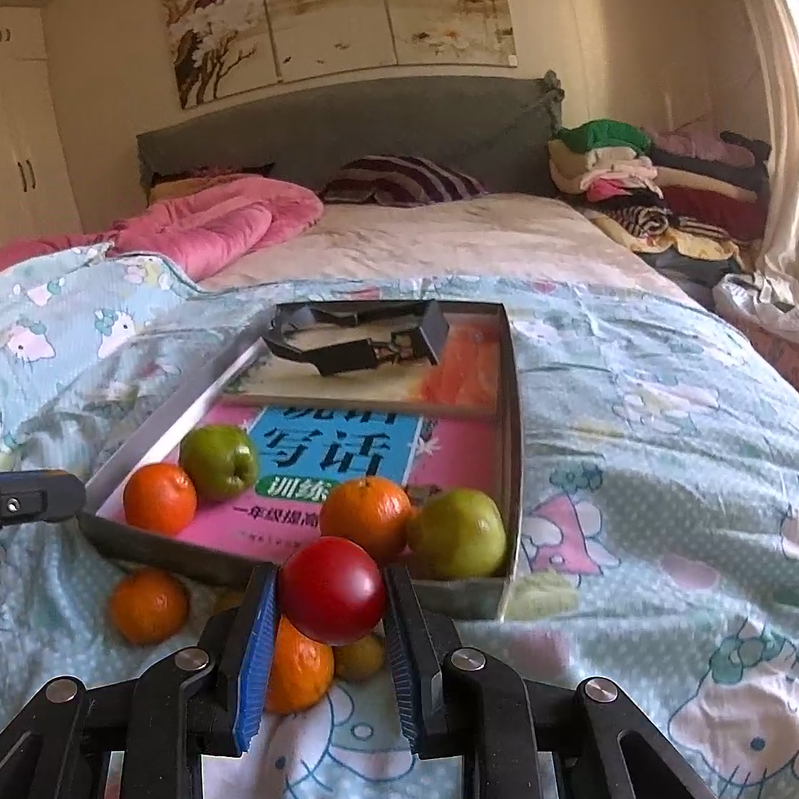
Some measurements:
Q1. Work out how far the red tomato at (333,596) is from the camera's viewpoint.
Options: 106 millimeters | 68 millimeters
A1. 106 millimeters

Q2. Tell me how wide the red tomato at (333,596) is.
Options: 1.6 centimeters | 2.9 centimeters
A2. 2.9 centimeters

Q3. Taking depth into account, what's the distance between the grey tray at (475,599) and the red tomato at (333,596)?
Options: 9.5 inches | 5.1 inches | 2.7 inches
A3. 2.7 inches

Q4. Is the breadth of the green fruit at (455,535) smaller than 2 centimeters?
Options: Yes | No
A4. No

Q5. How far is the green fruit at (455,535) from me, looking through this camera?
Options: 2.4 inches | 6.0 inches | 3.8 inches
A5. 6.0 inches

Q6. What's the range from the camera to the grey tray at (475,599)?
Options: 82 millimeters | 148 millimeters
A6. 148 millimeters

